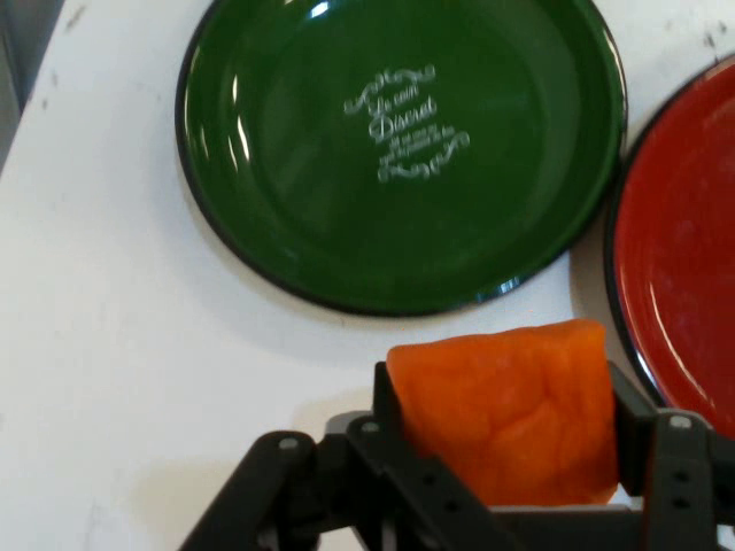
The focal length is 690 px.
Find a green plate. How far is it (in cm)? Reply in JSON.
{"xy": [394, 155], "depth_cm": 37.2}
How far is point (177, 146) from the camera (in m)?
0.353
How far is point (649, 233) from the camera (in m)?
0.339
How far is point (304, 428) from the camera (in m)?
0.341
